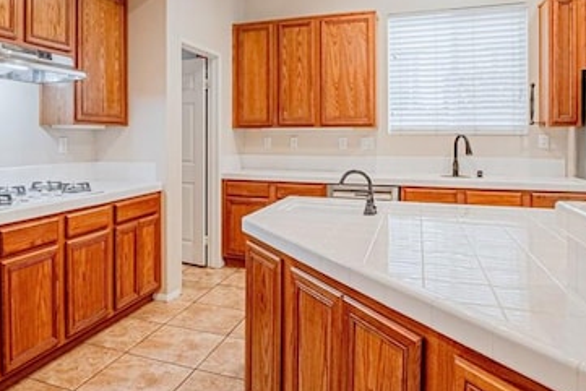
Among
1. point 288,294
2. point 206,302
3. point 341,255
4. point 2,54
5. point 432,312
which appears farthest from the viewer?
point 206,302

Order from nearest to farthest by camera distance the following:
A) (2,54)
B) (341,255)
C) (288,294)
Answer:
1. (341,255)
2. (288,294)
3. (2,54)

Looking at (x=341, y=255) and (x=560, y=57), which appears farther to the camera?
(x=560, y=57)

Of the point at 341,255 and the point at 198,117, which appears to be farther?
the point at 198,117

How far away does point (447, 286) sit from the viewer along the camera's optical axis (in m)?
1.18

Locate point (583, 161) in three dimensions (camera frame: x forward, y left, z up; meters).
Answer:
(4.17, -2.27, 0.30)

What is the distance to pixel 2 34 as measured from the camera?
7.44 ft

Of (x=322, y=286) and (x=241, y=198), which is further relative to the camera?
(x=241, y=198)

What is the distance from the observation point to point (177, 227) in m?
3.66

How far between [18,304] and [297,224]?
1476 mm

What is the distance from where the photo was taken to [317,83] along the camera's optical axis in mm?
4493

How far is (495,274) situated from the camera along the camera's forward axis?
1.31 m

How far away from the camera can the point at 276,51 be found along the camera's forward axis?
4534mm

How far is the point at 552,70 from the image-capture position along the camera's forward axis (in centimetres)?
399

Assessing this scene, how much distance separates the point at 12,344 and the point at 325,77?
3377 mm

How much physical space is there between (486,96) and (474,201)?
1130mm

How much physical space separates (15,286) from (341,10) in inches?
152

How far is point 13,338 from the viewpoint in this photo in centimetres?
221

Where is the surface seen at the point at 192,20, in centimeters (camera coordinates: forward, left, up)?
(376, 85, 147)

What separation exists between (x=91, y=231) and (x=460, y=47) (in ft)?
11.9

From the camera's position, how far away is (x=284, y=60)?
14.9ft

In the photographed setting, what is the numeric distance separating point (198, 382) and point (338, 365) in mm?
1279

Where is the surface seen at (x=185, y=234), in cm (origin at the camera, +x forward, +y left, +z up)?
(459, 107, -37)
